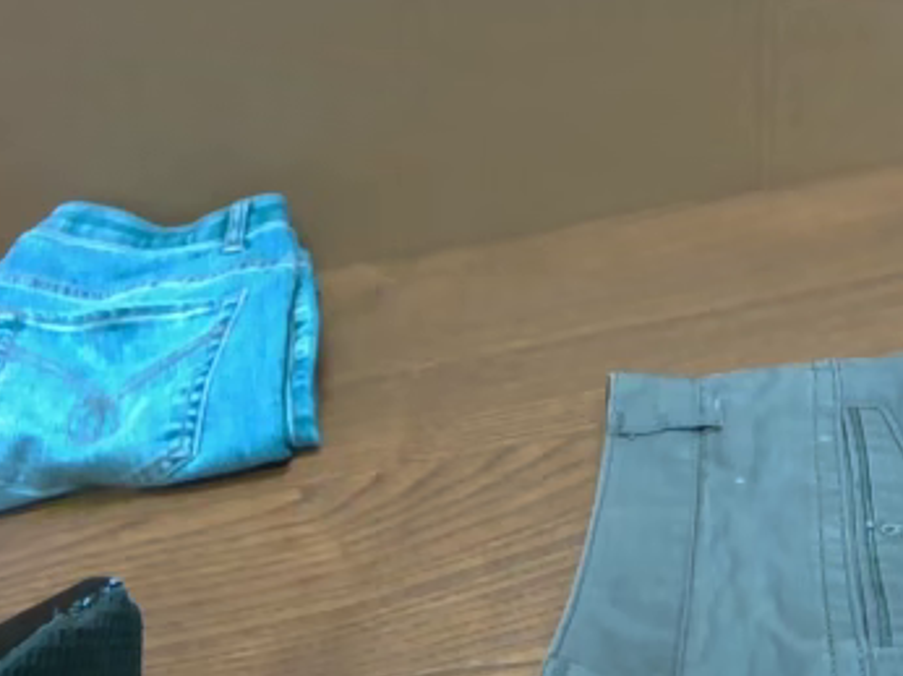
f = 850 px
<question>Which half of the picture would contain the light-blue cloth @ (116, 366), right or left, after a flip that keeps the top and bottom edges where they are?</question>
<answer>Right</answer>
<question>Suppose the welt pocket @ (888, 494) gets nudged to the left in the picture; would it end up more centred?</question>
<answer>Yes</answer>
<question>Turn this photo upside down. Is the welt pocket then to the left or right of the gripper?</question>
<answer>Left</answer>
